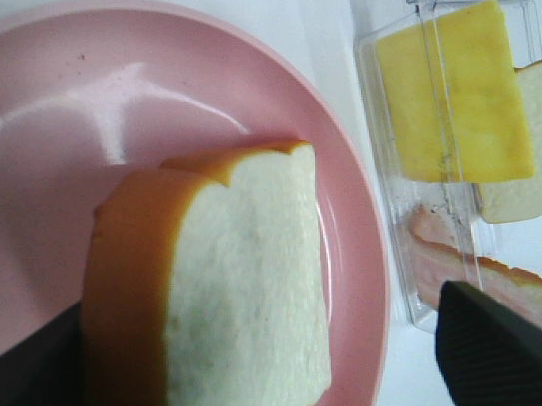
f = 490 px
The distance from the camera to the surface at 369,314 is 9 in.
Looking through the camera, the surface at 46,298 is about 6 in away.
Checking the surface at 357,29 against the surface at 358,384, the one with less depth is the surface at 358,384.
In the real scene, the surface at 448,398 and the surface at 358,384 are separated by 5 in, point to point.
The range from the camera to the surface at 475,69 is 9 in.
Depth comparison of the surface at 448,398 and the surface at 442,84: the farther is the surface at 448,398.
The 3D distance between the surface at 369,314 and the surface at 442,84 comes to 5 in.
